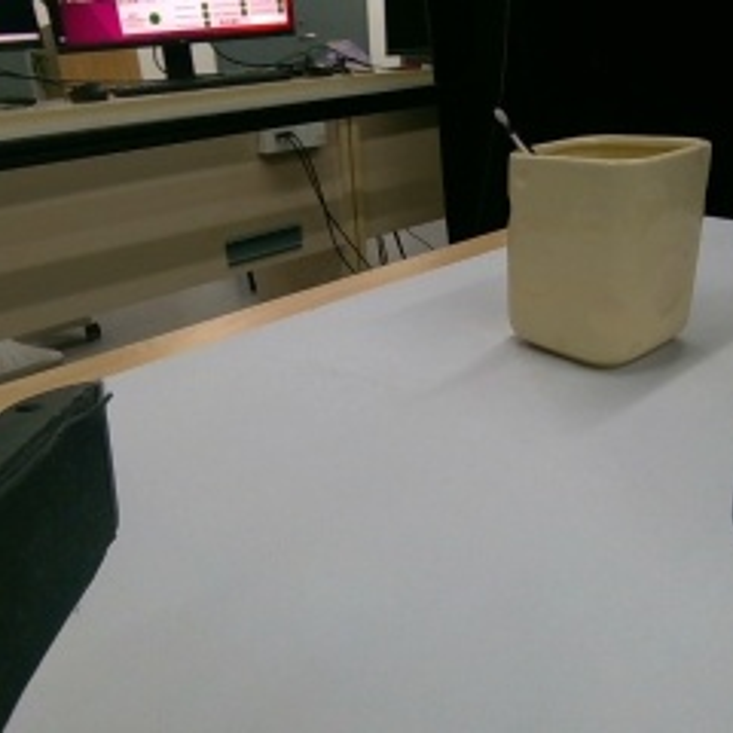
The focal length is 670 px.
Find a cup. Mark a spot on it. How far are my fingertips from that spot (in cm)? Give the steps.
Where the fingertips would meet: at (409, 410), depth ≈ 11.4 cm
Cup: at (606, 190), depth ≈ 31.2 cm
Ahead = object depth - fingertip depth = 31.2 - 11.4 = 19.8 cm
Right of the fingertips ≈ 11.0 cm
Down from the fingertips ≈ -9.0 cm
Distance = √(ahead² + right² + down²) = √(19.8² + 11.0² + (-9.0)²) = 24.4 cm
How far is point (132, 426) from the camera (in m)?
0.343
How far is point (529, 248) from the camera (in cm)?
35.6
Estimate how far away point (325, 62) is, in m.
1.725
